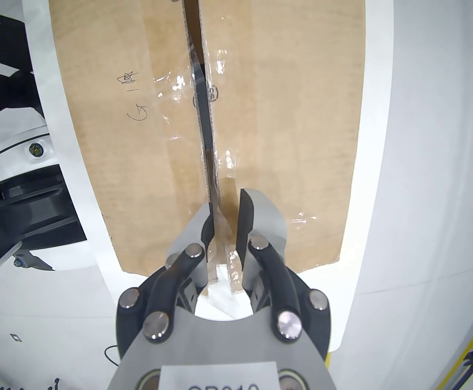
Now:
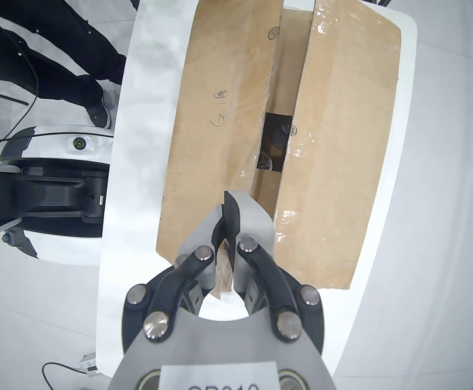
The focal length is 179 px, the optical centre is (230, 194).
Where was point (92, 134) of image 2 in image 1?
[44, 136]
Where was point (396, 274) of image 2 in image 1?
[405, 190]
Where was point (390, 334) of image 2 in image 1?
[405, 247]
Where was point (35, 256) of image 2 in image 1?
[51, 269]
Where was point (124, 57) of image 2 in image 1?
hidden
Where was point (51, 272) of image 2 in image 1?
[77, 275]
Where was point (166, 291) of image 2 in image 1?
on the gripper
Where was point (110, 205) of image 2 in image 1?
[80, 209]
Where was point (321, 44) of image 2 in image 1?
out of view
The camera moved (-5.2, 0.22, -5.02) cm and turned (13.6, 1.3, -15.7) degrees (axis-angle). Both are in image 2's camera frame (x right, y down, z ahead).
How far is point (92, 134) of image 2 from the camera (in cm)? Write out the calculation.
Same point in image 1: (44, 136)
Lens distortion: too large to triangulate
Depth by eye ≈ 59.6 cm
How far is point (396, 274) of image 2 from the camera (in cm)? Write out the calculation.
Same point in image 1: (405, 190)
Lens distortion: too large to triangulate
Depth by eye ≈ 95.1 cm
